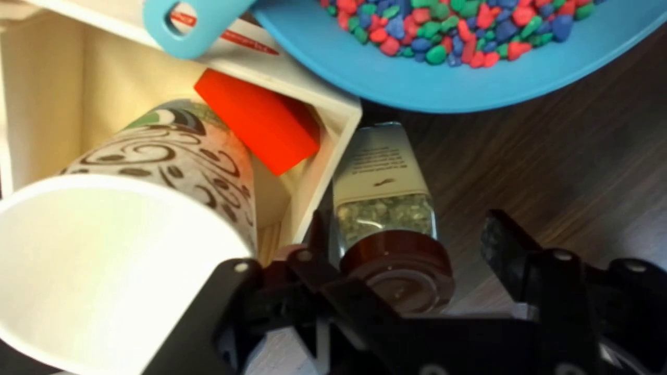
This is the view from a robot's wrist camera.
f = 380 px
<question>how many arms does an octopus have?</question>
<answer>An octopus has eight arms.</answer>
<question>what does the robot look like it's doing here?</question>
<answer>reaching for a spice jar</answer>
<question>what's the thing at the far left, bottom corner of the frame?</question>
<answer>a patterned paper cup</answer>
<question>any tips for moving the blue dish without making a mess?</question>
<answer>Keep it level and move it slowly so the colored pebbles don't spill.</answer>
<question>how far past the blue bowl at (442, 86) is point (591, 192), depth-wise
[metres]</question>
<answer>0.105</answer>
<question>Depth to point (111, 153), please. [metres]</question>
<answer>0.122</answer>
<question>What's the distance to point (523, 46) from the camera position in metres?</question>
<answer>0.148</answer>
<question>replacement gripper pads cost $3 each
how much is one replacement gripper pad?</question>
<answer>One replacement gripper pad costs $3.</answer>
